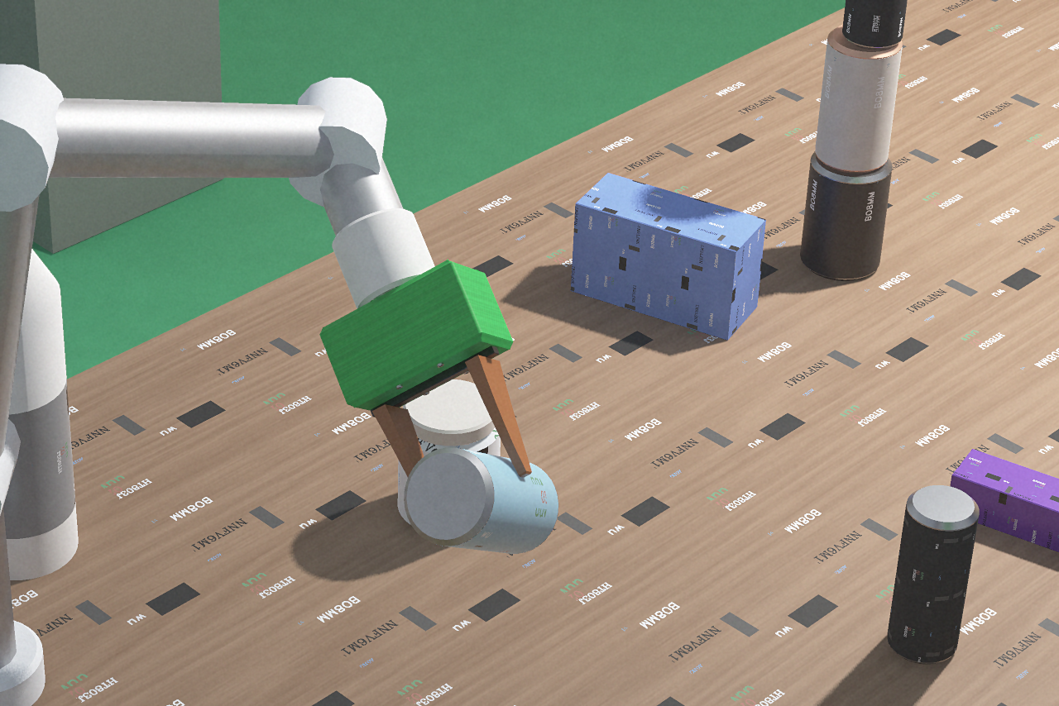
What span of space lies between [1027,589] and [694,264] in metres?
0.439

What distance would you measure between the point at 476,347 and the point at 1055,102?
112.0cm

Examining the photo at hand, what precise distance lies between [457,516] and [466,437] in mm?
285

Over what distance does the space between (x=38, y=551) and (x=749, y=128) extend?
3.150ft

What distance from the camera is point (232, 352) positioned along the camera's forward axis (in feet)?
7.552

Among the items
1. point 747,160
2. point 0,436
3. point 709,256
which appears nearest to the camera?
point 0,436

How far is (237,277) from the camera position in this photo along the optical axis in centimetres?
364.4

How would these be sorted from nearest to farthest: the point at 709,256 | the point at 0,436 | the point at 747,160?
1. the point at 0,436
2. the point at 709,256
3. the point at 747,160

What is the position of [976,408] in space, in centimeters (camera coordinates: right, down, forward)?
(38.3, 4.8, 227.3)

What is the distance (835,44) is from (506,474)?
703 millimetres

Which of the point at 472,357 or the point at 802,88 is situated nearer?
the point at 472,357

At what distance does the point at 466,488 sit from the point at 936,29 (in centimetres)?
129.1

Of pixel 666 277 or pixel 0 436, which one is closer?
pixel 0 436

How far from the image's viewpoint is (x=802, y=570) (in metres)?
2.077

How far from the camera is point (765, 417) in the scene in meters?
2.251

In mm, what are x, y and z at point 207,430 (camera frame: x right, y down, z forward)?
(-268, 64, 2204)

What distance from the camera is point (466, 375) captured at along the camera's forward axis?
2286mm

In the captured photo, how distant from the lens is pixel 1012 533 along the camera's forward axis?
212.3 centimetres

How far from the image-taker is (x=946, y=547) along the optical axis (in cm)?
192.2

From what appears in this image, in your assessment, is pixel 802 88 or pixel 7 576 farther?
pixel 802 88

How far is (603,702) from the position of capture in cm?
194.0

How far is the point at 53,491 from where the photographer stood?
78.87 inches

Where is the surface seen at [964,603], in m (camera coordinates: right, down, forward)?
(0.323, 0.186, 1.972)
